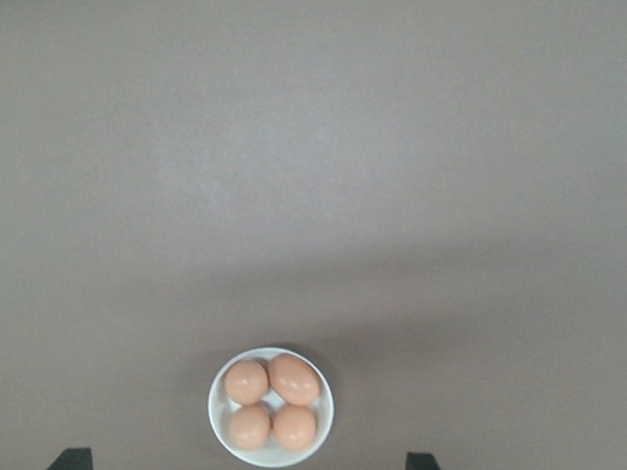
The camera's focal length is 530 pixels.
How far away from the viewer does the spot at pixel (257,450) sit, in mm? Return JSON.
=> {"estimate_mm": 508}
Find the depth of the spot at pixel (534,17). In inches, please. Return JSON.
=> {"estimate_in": 20.7}
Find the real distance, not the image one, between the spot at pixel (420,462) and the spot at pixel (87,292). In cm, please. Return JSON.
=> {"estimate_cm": 47.8}
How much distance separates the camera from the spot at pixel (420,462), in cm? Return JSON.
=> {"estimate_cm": 13.5}
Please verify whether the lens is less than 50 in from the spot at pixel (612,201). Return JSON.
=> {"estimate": true}
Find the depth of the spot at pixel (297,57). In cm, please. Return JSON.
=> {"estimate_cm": 52.5}
